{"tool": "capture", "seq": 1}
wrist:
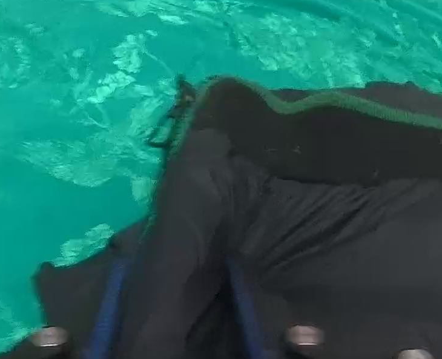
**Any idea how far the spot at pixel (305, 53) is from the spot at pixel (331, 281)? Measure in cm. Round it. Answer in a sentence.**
The distance separating the spot at pixel (305, 53) and the spot at pixel (331, 281) is roughly 23 centimetres.

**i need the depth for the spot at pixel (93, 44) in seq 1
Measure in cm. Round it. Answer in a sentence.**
The camera depth at the spot at pixel (93, 44) in seq 1 is 26 centimetres.

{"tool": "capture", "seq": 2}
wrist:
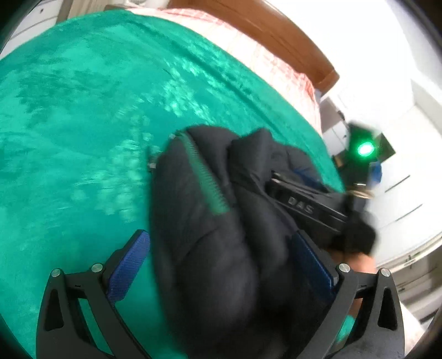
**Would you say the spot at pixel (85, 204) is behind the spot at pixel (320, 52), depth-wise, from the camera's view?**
no

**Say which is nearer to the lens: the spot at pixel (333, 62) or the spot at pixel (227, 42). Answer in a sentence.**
In the comparison between the spot at pixel (333, 62) and the spot at pixel (227, 42), the closer to the camera is the spot at pixel (227, 42).

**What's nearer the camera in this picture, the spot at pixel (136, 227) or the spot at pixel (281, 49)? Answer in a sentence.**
Of the spot at pixel (281, 49) and the spot at pixel (136, 227), the one nearer the lens is the spot at pixel (136, 227).

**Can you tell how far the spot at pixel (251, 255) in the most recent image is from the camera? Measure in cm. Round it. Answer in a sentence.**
From where the picture was taken, the spot at pixel (251, 255) in the most recent image is about 11 centimetres away.

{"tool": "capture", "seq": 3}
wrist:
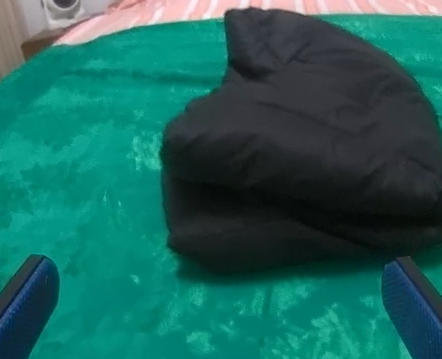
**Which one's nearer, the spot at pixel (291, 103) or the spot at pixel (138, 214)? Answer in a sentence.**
Comparing the spot at pixel (291, 103) and the spot at pixel (138, 214), the smaller distance from the camera belongs to the spot at pixel (291, 103).

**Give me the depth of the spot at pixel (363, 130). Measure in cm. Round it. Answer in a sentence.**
Relative to the camera, the spot at pixel (363, 130) sits at a depth of 30 centimetres.

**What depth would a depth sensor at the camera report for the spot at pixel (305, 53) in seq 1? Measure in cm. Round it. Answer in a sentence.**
The spot at pixel (305, 53) in seq 1 sits 30 centimetres from the camera.

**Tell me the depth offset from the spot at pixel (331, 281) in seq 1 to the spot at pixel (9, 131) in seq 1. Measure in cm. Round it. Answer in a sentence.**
The depth of the spot at pixel (9, 131) in seq 1 exceeds that of the spot at pixel (331, 281) in seq 1 by 6 centimetres.

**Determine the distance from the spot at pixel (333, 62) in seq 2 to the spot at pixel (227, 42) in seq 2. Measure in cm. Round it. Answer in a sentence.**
The distance from the spot at pixel (333, 62) in seq 2 to the spot at pixel (227, 42) in seq 2 is 131 centimetres.

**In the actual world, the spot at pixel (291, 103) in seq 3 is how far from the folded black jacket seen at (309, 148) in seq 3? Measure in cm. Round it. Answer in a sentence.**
The vector from the spot at pixel (291, 103) in seq 3 to the folded black jacket seen at (309, 148) in seq 3 has a length of 5 centimetres.

